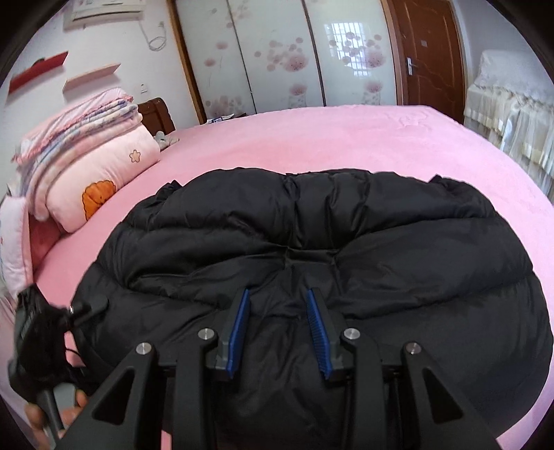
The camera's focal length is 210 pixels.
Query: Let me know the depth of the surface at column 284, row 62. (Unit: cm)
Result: 140.9
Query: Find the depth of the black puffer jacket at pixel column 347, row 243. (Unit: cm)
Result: 15.5
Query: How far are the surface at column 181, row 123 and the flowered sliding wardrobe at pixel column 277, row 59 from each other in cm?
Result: 111.7
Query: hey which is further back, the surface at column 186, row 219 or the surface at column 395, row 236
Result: surface at column 186, row 219
